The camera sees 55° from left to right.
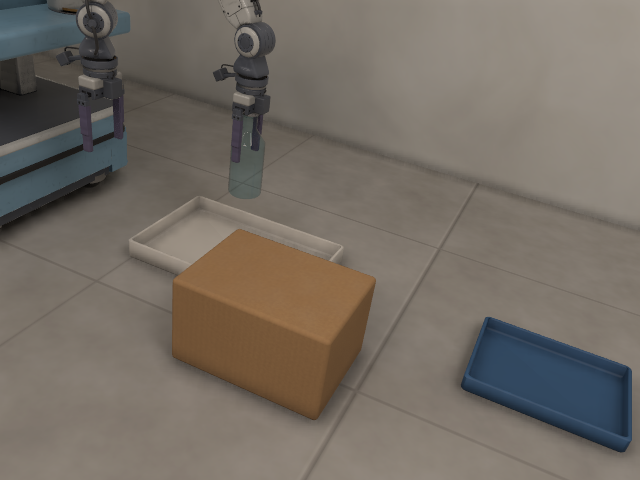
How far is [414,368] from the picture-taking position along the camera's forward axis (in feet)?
3.909

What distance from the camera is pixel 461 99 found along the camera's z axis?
6.276 feet

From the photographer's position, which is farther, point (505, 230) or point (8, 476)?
point (505, 230)

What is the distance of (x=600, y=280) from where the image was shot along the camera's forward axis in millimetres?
1574

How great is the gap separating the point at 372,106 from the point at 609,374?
1.158 m

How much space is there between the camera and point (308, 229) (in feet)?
5.253

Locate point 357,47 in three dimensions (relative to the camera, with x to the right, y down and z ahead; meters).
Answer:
(0.122, -0.626, 1.981)

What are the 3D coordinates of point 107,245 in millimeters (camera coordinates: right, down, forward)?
(-494, 13, 1415)

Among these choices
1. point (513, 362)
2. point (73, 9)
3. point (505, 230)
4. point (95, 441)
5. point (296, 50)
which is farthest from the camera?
point (296, 50)

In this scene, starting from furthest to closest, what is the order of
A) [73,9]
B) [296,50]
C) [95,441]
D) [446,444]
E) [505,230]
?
[296,50], [505,230], [73,9], [446,444], [95,441]

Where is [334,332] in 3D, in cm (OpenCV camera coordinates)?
(2.3, 14.8, 97.2)

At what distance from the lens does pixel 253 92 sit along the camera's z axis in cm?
126.1

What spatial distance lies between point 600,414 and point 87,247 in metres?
1.132

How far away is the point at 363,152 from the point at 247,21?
0.960 meters

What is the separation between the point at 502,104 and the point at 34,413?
4.984 feet

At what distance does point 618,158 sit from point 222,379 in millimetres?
1359

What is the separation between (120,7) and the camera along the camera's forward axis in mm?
2297

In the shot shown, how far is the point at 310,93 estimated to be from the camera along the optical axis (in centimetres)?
212.1

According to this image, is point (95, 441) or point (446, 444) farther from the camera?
point (446, 444)

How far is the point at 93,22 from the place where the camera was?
3.639 ft

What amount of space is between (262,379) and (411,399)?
0.922ft

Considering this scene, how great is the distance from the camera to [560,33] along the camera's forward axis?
1.719 m

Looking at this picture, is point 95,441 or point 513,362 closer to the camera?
point 95,441
